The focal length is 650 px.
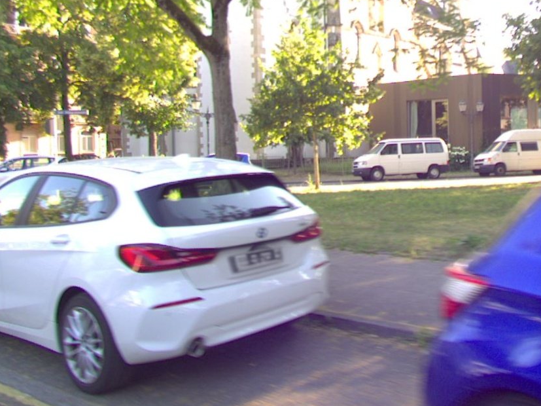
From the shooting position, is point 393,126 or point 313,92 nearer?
point 313,92

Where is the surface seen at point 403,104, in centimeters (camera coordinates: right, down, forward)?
(840, -601, 4037)

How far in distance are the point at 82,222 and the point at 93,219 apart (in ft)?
0.24

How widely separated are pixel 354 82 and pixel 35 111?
35.5 metres

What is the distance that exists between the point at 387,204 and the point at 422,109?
104 feet

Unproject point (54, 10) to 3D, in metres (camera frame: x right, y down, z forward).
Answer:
(-5.70, -5.06, 18.68)

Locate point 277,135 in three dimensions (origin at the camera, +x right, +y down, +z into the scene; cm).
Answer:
(26, -235, 2393)

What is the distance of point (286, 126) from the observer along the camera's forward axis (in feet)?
74.6

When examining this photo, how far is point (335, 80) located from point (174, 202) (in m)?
19.4

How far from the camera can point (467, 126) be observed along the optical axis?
37.0 meters

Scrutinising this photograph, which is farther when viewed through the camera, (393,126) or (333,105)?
(393,126)

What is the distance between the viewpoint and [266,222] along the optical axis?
177 inches

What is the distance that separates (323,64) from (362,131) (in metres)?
2.91

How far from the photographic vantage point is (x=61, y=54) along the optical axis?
5553 centimetres

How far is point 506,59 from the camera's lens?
85.1ft

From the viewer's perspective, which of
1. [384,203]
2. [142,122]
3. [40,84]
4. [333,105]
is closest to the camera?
[384,203]

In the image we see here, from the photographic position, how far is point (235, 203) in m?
4.60

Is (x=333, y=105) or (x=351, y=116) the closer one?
(x=333, y=105)

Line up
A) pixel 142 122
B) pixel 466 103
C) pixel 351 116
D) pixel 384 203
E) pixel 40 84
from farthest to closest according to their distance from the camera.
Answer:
pixel 40 84, pixel 466 103, pixel 142 122, pixel 351 116, pixel 384 203

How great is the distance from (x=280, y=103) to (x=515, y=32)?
11.2 m

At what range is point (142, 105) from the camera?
106ft

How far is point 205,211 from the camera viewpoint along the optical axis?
4421 mm

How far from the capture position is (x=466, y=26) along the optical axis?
558 inches
